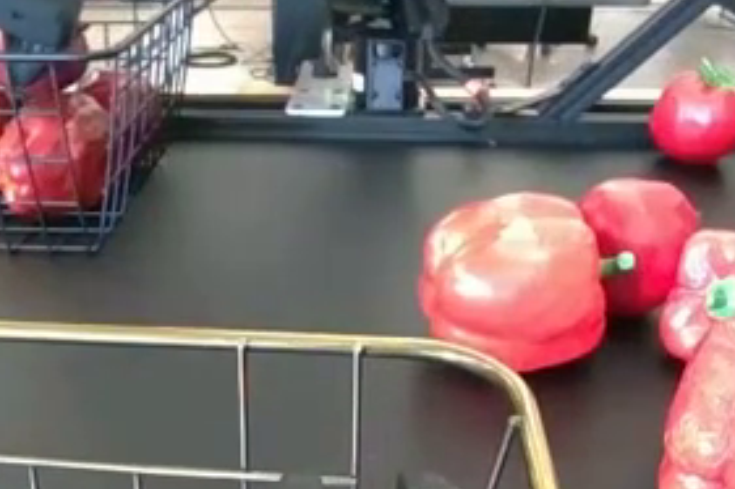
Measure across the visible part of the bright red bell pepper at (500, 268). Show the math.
Real size ≈ 8.5 cm
Edges: (428, 240), (603, 310)
Size in the image = √((603 − 428)² + (310 − 240)²) = 188 px
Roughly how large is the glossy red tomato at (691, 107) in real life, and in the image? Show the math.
Real size ≈ 7.2 cm
Edges: (668, 84), (734, 151)
Size in the image = √((734 − 668)² + (151 − 84)²) = 94 px
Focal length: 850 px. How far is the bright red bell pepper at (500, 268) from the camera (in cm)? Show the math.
Distance = focal length × real size / size in the image = 850 × 8.5 / 188 = 38.4 cm
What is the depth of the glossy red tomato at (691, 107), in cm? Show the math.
Distance = focal length × real size / size in the image = 850 × 7.2 / 94 = 65.1 cm
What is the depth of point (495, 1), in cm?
102.0
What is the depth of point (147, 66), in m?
0.61
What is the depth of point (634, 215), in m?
0.39
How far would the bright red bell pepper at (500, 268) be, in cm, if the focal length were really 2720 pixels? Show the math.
Distance = focal length × real size / size in the image = 2720 × 8.5 / 188 = 123.0 cm
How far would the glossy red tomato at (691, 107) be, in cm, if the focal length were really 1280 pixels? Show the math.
Distance = focal length × real size / size in the image = 1280 × 7.2 / 94 = 98.0 cm
